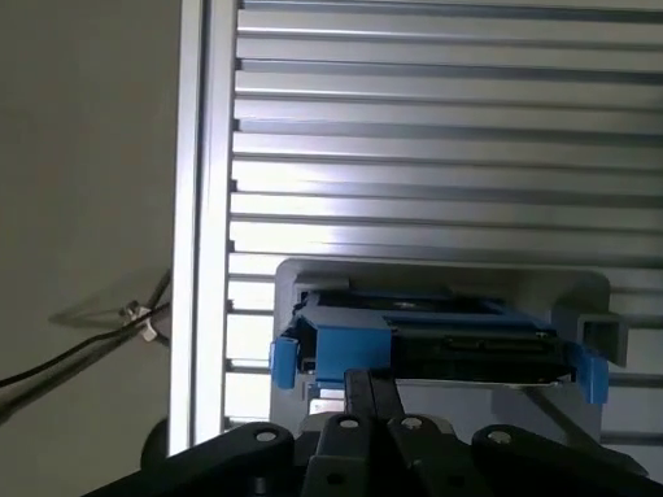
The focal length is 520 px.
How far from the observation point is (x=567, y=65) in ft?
1.078

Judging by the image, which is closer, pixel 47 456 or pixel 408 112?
pixel 408 112

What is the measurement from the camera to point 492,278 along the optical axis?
333 mm

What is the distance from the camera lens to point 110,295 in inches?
44.64

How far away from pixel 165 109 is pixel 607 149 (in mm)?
981

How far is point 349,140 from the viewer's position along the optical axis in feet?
1.093

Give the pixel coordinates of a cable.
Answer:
(18,378)

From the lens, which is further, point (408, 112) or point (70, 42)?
point (70, 42)

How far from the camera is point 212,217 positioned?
33.6cm

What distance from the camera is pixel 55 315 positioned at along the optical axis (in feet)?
3.750

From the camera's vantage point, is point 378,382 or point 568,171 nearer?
point 378,382

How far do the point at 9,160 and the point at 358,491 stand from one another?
1.291 m

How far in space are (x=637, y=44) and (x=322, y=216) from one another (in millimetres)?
233

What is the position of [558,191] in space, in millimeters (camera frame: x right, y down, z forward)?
(147, -37, 333)

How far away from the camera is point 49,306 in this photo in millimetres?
1142

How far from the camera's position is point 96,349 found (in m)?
1.140

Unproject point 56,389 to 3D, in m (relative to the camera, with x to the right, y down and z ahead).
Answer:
(-0.618, 0.318, 1.150)

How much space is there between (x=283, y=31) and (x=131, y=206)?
0.893 meters
